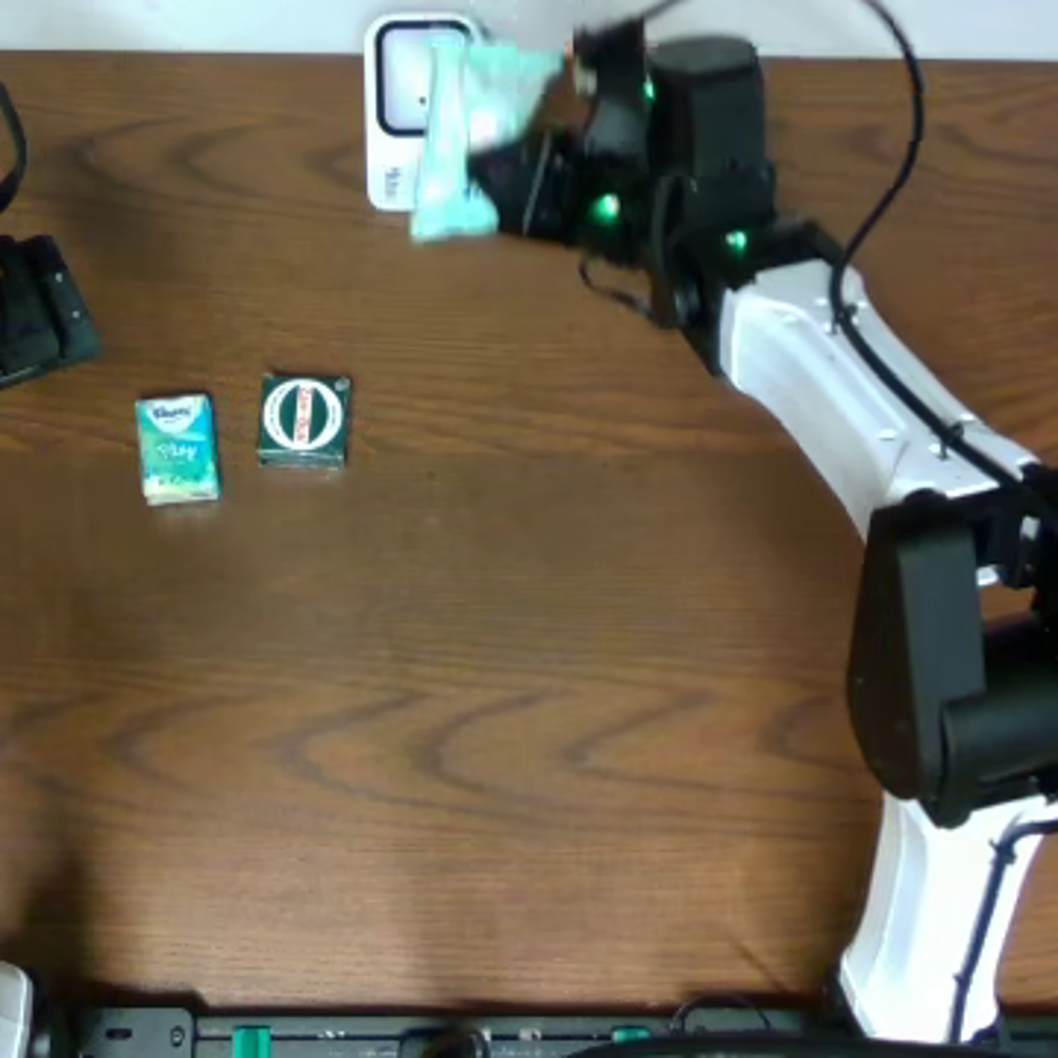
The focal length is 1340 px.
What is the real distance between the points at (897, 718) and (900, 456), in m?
0.104
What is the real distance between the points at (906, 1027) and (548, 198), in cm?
48.1
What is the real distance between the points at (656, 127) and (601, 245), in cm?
9.2
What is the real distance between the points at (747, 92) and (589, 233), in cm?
13.8
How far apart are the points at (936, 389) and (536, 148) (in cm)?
29.8
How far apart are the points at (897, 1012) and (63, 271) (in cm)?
55.3
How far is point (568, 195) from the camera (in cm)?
78.4
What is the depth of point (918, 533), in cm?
49.7
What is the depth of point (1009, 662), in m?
0.522
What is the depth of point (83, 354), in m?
0.686
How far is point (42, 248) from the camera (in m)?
0.692
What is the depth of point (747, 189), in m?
0.695
